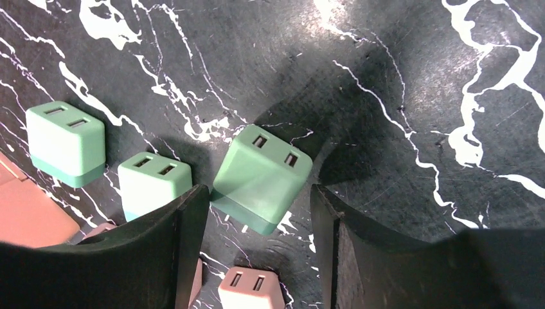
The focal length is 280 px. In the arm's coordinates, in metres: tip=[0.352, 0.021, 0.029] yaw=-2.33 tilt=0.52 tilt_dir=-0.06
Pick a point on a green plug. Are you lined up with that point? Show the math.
Green plug: pixel (261, 176)
Where the gripper would land: (258, 190)
Error right in the image: about 0.006 m
Error up in the image: about 0.015 m
Image right, in the arm's axes = (cos(yaw), sin(yaw)) = (cos(-2.33), sin(-2.33)) = (-0.688, -0.725)
Image up, in the arm's axes = (-sin(yaw), cos(yaw)) = (0.725, -0.688)
Move = error right * image right + error up * image up = 0.006 * (-0.688, -0.725) + 0.015 * (0.725, -0.688) = (0.007, -0.015) m
Goal = tip + move = (0.352, 0.021) + (0.007, -0.015) = (0.359, 0.006) m
Length of the move = sqrt(0.007^2 + (-0.015)^2) = 0.017 m
Lined up (within 0.02 m)? 0.017 < 0.02, so yes
